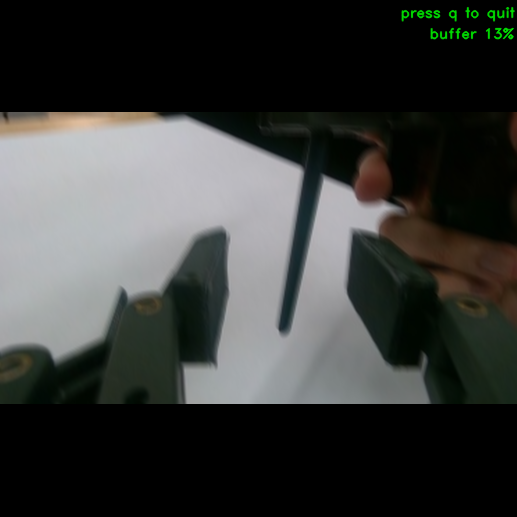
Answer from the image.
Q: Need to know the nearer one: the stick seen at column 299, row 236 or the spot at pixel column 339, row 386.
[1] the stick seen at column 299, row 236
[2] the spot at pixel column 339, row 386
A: 1
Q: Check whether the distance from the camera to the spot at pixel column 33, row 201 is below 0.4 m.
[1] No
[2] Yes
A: 2
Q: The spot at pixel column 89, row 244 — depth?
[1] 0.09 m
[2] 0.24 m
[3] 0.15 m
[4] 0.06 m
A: 2
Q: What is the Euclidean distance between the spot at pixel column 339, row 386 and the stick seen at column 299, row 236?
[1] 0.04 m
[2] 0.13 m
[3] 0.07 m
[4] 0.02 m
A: 2
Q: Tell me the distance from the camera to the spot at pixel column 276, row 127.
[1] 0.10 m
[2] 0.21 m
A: 1
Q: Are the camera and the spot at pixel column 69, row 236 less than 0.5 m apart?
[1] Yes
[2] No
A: 1
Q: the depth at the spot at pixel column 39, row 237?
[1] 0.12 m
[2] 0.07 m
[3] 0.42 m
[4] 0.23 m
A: 4
